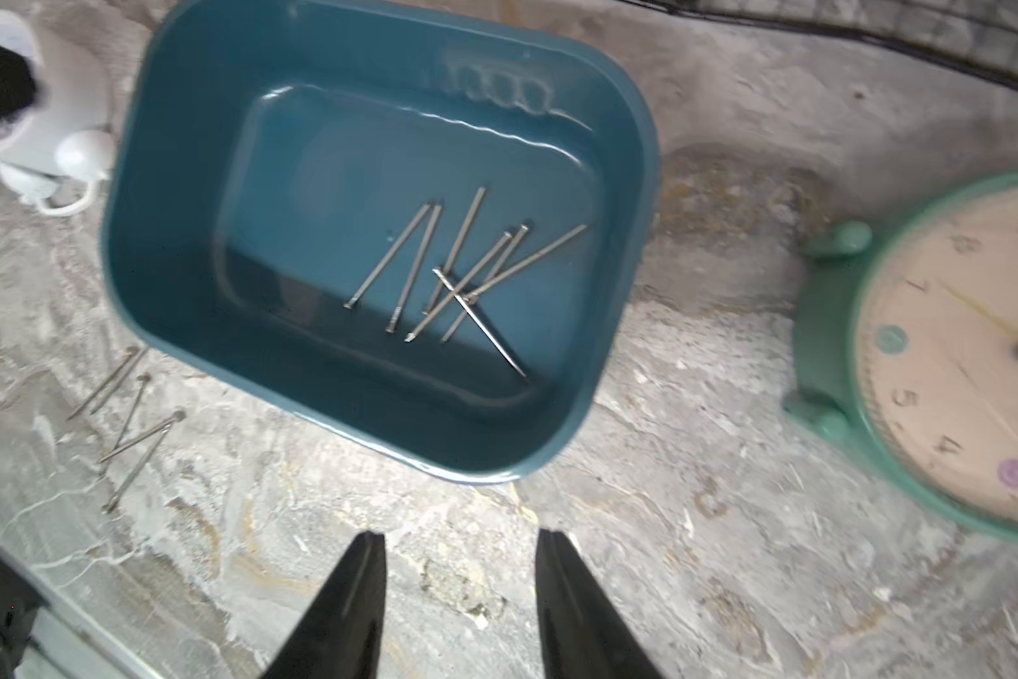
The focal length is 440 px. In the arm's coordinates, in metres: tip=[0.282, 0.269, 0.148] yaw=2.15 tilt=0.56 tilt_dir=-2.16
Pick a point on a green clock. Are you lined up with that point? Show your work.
Green clock: at (977, 352)
Where the gripper would land: (519, 463)
Offset right in the picture ≈ 0.167 m
Offset up in the picture ≈ 0.039 m
Picture right, in the arm's axes = (cos(yaw), sin(yaw)) = (cos(2.15), sin(2.15)) = (-0.547, 0.837)
Picture up, in the arm's axes = (-sin(yaw), cos(yaw)) = (-0.837, -0.547)
Move = offset right * picture right + offset up * picture up = 0.167 * (-0.547, 0.837) + 0.039 * (-0.837, -0.547) = (-0.124, 0.118) m
Goal = tip + move = (0.282, 0.269) + (-0.124, 0.118) = (0.158, 0.387) m
Length of the move = sqrt((-0.124)^2 + 0.118^2) = 0.171 m
Lined up (within 0.02 m)? 0.171 >= 0.02, so no
